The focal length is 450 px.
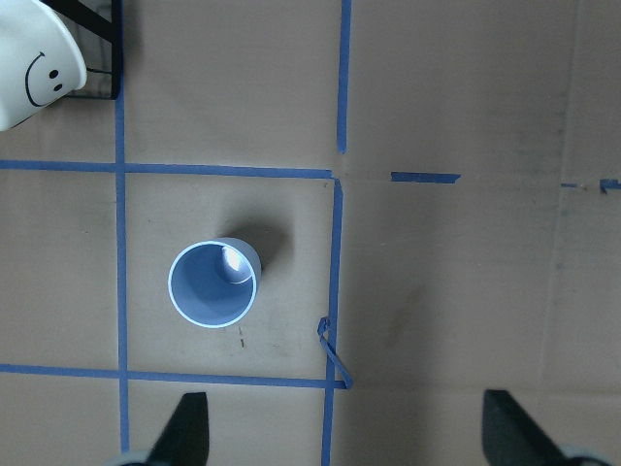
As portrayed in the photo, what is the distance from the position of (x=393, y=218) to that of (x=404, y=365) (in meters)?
0.17

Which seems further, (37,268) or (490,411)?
(37,268)

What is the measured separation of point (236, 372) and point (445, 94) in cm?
38.5

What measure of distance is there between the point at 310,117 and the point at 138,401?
382 mm

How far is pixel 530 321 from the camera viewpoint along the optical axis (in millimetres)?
500

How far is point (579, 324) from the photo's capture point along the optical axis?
498mm

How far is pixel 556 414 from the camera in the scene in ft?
1.68

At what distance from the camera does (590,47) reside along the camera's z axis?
0.46 meters

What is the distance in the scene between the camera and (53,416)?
53.2 cm

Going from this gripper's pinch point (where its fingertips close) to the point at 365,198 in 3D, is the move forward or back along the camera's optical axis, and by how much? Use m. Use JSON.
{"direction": "forward", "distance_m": 0.327}

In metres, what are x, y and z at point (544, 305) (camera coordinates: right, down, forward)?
(0.255, 0.081, 0.497)

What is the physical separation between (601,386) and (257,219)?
43.2 centimetres

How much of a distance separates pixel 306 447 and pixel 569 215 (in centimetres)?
39.5

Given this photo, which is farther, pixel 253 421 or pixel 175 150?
pixel 253 421

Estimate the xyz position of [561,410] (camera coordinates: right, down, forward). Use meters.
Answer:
(0.283, 0.204, 0.512)

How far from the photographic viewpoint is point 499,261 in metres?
0.49

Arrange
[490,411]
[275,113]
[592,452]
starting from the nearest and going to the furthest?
[490,411] → [275,113] → [592,452]

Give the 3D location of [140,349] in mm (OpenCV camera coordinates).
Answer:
(-202, 135, 518)

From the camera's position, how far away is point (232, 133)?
1.583 ft

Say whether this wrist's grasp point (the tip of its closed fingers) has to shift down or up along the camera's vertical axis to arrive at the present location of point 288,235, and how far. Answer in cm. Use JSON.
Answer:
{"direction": "up", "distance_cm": 5.5}

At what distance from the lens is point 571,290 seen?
19.43 inches

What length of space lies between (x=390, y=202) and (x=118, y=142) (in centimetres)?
30.2

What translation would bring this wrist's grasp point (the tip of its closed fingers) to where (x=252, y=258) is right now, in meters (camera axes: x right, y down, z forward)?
(-0.072, -0.033, 0.273)

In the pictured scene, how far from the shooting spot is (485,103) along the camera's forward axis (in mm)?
470

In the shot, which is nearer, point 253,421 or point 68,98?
point 68,98

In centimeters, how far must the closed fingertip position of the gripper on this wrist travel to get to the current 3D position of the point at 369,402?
38.7

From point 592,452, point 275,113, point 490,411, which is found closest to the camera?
point 490,411
